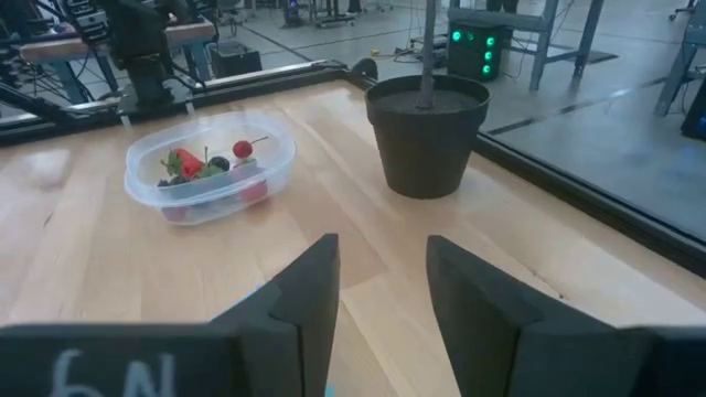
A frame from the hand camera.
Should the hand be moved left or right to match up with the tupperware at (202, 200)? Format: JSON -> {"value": "left"}
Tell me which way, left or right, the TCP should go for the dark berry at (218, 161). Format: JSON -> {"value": "left"}
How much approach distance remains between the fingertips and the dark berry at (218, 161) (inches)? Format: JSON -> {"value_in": 12.0}
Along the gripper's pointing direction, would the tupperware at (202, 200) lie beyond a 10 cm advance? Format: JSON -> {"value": true}
